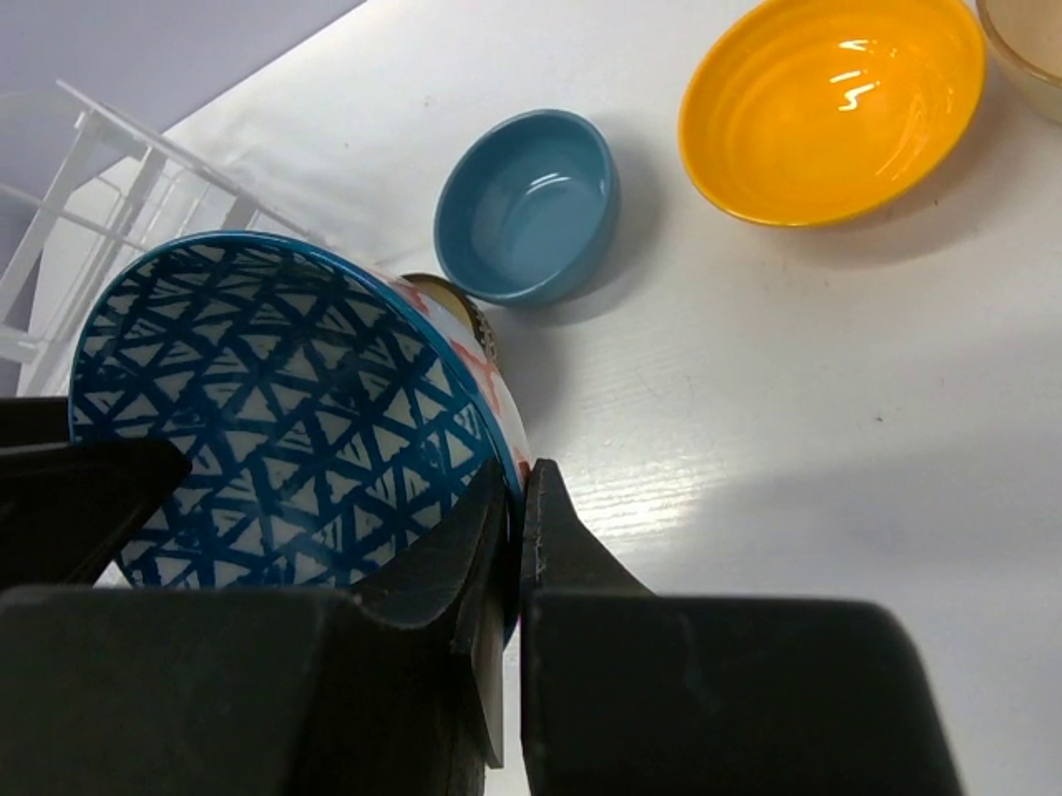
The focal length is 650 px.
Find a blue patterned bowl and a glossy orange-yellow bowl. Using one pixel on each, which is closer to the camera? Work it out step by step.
Blue patterned bowl: at (334, 427), depth ≈ 18.8 cm
Glossy orange-yellow bowl: at (823, 106), depth ≈ 31.9 cm
Compare the depths: 18.8 < 31.9
Closer: blue patterned bowl
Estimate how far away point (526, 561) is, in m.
0.088
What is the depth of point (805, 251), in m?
0.327
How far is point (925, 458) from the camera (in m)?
0.280
